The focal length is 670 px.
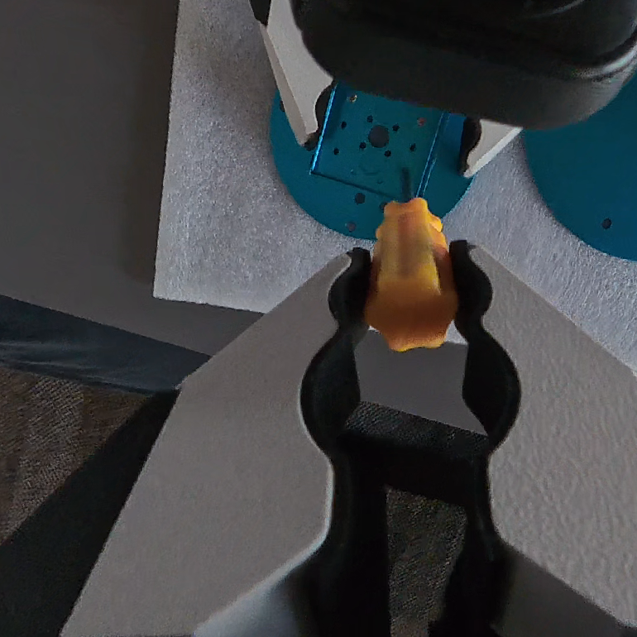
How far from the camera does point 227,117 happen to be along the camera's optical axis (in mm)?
256

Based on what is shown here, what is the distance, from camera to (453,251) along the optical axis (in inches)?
5.24

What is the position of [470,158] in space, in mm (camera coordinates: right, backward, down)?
(56, -230, -57)

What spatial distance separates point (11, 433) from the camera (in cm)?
113.3

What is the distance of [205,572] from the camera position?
72mm

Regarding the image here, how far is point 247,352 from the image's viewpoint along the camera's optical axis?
0.343 ft

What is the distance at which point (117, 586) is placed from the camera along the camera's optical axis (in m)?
0.07

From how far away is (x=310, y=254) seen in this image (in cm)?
27.1

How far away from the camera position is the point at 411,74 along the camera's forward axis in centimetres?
8.0

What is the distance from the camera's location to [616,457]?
3.07 inches
